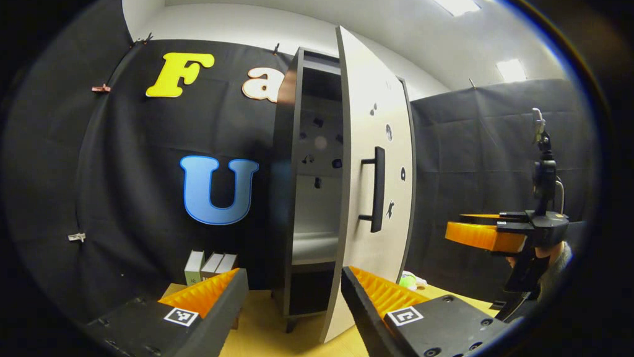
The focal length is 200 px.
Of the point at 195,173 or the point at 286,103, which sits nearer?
the point at 286,103

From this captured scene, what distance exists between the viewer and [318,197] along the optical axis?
0.763 meters

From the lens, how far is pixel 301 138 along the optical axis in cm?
75.4

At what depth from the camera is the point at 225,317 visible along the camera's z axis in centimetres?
8.0

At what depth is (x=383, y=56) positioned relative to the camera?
1.528 meters

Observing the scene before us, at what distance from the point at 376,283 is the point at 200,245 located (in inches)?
31.12

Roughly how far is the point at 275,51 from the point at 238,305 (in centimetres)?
121.8

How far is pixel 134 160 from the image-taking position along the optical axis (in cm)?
53.9

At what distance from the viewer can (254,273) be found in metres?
0.764

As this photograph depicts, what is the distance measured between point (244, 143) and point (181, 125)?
0.294 meters

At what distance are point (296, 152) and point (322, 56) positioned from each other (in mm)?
375

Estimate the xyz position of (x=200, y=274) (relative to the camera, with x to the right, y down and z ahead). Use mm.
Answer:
(-282, 278, 382)

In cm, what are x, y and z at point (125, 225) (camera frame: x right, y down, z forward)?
(-76.7, 22.7, 50.3)

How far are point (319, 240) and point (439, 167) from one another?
3.283 ft

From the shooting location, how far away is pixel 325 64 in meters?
0.517

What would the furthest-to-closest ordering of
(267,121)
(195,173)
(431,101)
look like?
(431,101) > (267,121) > (195,173)

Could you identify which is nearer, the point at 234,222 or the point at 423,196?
the point at 234,222

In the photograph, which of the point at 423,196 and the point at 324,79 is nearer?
the point at 324,79

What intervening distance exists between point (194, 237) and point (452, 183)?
4.671 feet

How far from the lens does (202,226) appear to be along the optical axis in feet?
2.227

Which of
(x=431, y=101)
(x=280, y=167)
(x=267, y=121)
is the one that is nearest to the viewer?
(x=280, y=167)

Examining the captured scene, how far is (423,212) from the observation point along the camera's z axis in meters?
1.175

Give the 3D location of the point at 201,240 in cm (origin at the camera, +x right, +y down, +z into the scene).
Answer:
(-46.2, 29.1, 67.2)
